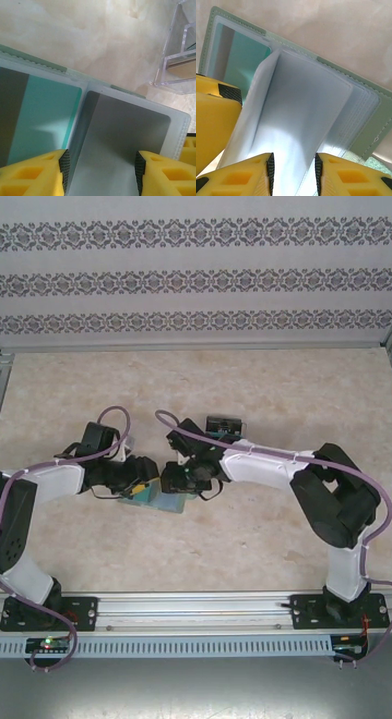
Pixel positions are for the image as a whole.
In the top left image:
Pick the farther one: the teal card at (34,110) or pixel (165,73). Tell me briefly.

Depth comparison of the teal card at (34,110) and pixel (165,73): the farther is pixel (165,73).

Determine whether pixel (56,179) or pixel (171,72) is closer to the camera. Tell me briefly.

The nearer to the camera, of pixel (56,179) and pixel (171,72), is pixel (56,179).

So how far is pixel (123,104) from the teal card at (34,110)? Tell me briefly.

Pixel (123,104) and the teal card at (34,110) are 0.05 m apart.

Please tell me the depth of pixel (123,104) as seen from the camera. Tell me briefly.

From where the picture was taken, pixel (123,104) is about 0.10 m away.

If I'm looking through this camera, how far away is pixel (40,60)? Tell me briefly.

In camera coordinates, pixel (40,60) has a depth of 0.09 m.

